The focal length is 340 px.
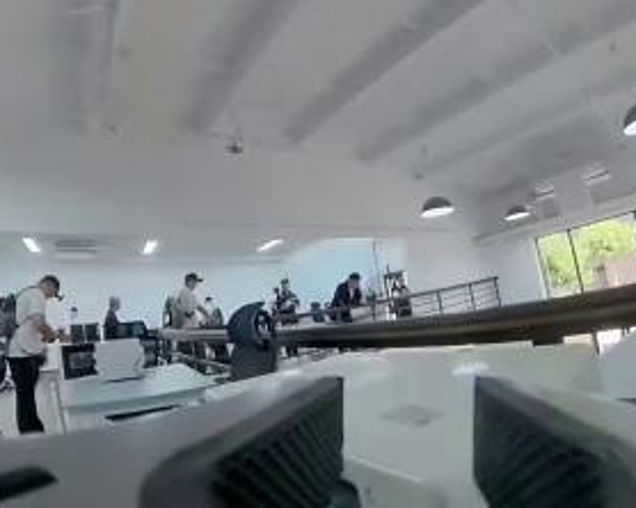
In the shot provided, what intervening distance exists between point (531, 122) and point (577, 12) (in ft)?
6.799

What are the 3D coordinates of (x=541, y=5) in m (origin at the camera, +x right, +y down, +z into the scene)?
(2.201, -2.574, 2.490)

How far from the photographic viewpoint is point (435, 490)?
5.98 inches

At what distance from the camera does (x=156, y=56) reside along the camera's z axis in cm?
307.7

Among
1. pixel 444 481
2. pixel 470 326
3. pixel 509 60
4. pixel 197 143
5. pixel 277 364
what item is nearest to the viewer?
pixel 444 481

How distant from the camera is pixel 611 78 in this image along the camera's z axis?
332.4cm

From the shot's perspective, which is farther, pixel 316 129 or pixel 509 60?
pixel 316 129

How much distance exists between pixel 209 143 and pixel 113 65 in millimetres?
1924

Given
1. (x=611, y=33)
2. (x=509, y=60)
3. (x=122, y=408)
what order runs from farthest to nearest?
(x=509, y=60) > (x=611, y=33) > (x=122, y=408)

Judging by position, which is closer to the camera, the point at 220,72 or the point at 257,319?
the point at 257,319

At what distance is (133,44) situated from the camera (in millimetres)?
2846

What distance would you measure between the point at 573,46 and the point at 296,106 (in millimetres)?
3653

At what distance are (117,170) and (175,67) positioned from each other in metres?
1.514

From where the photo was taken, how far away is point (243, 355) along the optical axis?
55.95 inches

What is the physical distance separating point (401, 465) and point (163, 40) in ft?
12.306

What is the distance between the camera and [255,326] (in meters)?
1.286

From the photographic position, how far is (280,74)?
374.2 centimetres

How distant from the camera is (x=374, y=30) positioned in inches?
122.52

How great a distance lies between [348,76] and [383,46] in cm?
63.5

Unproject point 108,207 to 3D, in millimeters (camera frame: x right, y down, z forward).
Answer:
(-2518, -493, 3994)

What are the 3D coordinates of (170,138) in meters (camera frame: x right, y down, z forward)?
(-2.004, -1.467, 4.431)

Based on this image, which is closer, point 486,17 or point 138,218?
point 486,17

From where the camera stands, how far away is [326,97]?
14.042ft
